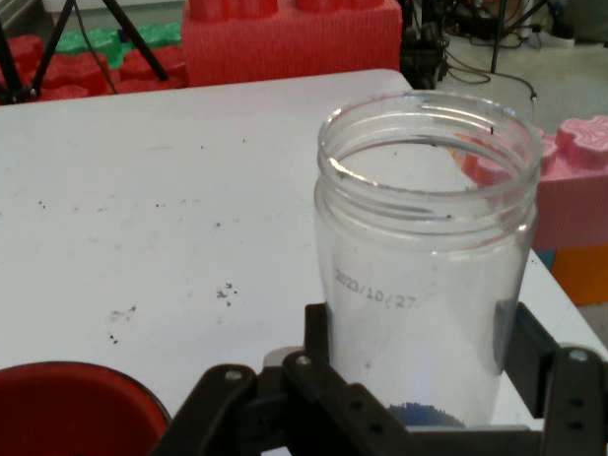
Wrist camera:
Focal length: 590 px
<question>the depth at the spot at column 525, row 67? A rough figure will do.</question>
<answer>about 218 centimeters</answer>
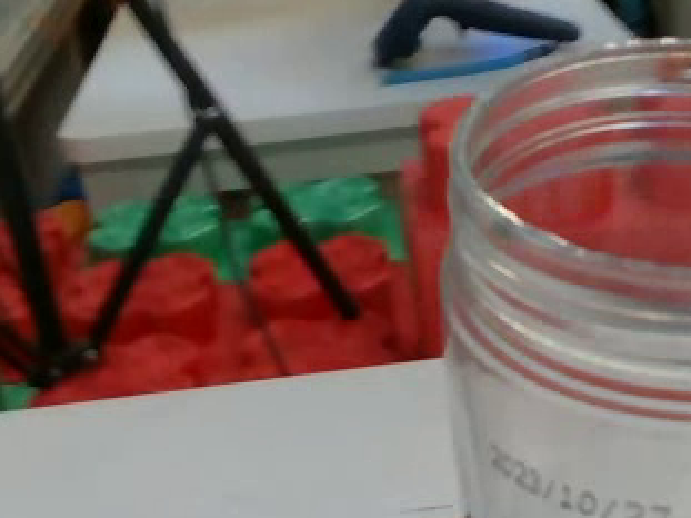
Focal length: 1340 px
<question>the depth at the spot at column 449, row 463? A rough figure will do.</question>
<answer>about 71 centimeters</answer>
